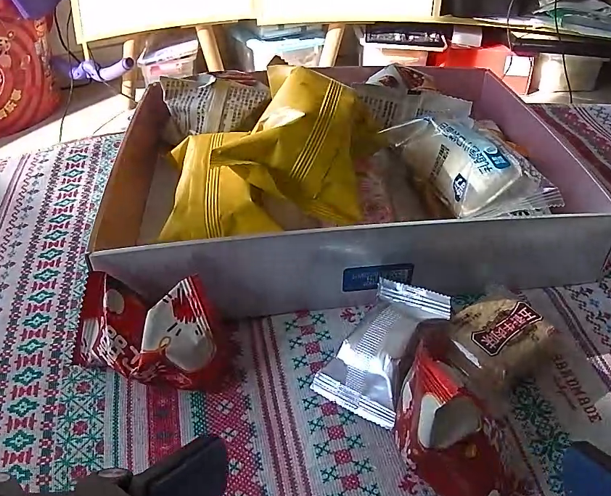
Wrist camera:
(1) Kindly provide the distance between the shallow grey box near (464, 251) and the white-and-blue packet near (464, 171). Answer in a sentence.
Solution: The distance from the shallow grey box near (464, 251) to the white-and-blue packet near (464, 171) is 4.6 centimetres.
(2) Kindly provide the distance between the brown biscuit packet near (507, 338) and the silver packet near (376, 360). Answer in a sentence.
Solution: The distance from the brown biscuit packet near (507, 338) to the silver packet near (376, 360) is 5.4 centimetres.
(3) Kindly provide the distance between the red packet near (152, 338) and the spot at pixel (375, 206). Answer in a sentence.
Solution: The distance from the red packet near (152, 338) to the spot at pixel (375, 206) is 12.3 centimetres.
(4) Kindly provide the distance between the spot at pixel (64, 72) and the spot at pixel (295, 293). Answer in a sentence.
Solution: The distance from the spot at pixel (64, 72) to the spot at pixel (295, 293) is 118.8 centimetres.
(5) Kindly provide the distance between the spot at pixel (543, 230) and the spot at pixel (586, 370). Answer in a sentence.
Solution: The distance from the spot at pixel (543, 230) to the spot at pixel (586, 370) is 6.7 centimetres.
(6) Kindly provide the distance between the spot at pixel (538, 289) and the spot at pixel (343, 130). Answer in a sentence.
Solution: The distance from the spot at pixel (538, 289) to the spot at pixel (343, 130) is 12.5 centimetres.
